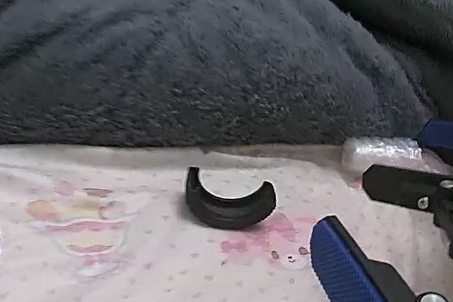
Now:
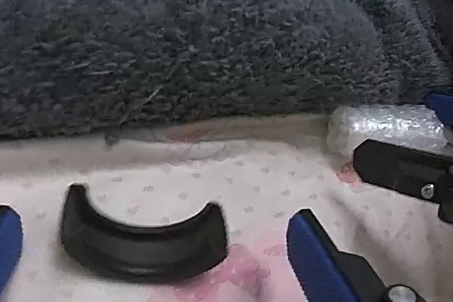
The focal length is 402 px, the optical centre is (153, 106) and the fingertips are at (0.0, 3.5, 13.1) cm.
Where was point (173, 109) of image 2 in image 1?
[243, 133]
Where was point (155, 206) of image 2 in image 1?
[232, 189]
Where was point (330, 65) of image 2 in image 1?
[339, 109]
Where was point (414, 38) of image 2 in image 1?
[401, 91]
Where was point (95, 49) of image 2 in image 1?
[203, 94]
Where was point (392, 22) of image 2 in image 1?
[384, 81]
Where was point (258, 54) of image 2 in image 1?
[294, 101]
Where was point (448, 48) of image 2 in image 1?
[432, 97]
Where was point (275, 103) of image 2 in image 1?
[304, 133]
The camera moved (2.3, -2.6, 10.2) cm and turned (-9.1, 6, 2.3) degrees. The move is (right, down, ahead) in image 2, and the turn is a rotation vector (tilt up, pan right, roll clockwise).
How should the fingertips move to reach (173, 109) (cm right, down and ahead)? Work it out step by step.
Same point in image 1: (243, 133)
Lens distortion: small
Corrected for the turn = (243, 133) rotated by (9.1, -6, -2.3) degrees = (199, 66)
Parallax in y = 66 - 109 = -43 px
Pixels from centre = 66 - 106 = -40 px
Depth = (focal length * move down - pixels from centre * move ahead) / parallax = (402 * (-2.6) - (-40) * 10.2) / (-43) = (-1045.2 - (-408)) / (-43) = -637.2 / (-43) = 14.8 cm
Right of the camera = (x - centre x) * depth / focal length = (173 - 153) * 14.8 / 402 = 0.7 cm
Down from the camera = (y - centre y) * depth / focal length = (109 - 106) * 14.8 / 402 = 0.1 cm
From the fingertips = (right, down, depth) - fingertips = (0.7, 0.1, 14.8) - (0.0, 3.5, 13.1) = (0.7, -3.4, 1.7) cm
Between the fingers? no
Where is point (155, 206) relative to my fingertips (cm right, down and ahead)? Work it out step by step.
Same point in image 1: (232, 189)
Lens distortion: small
Corrected for the turn = (232, 189) rotated by (9.1, -6, -2.3) degrees = (190, 121)
Parallax in y = 121 - 206 = -85 px
Pixels from centre = 121 - 106 = 15 px
Depth = (focal length * move down - pixels from centre * move ahead) / parallax = (402 * (-2.6) - 15 * 10.2) / (-85) = (-1045.2 - 153) / (-85) = -1198.2 / (-85) = 14.1 cm
Right of the camera = (x - centre x) * depth / focal length = (155 - 153) * 14.1 / 402 = 0.1 cm
Down from the camera = (y - centre y) * depth / focal length = (206 - 106) * 14.1 / 402 = 3.5 cm
From the fingertips = (right, down, depth) - fingertips = (0.1, 3.5, 14.1) - (0.0, 3.5, 13.1) = (0.1, 0.0, 1.0) cm
Between the fingers? maybe
